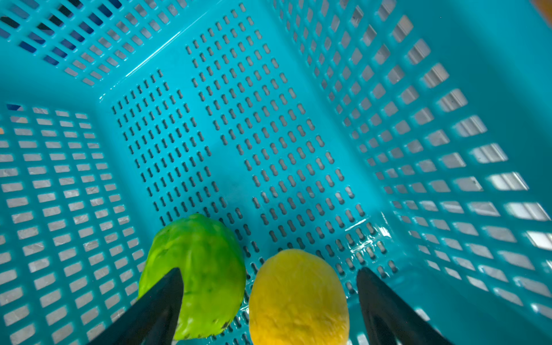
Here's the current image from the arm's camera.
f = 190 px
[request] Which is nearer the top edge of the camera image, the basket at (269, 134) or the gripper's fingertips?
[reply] the basket at (269, 134)
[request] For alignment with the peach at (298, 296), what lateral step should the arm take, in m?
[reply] right by 0.015 m
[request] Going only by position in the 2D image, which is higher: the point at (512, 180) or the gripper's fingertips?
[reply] the point at (512, 180)
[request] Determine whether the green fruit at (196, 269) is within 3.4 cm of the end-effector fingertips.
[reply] no
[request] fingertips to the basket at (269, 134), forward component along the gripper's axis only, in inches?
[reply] approx. 4.1 in
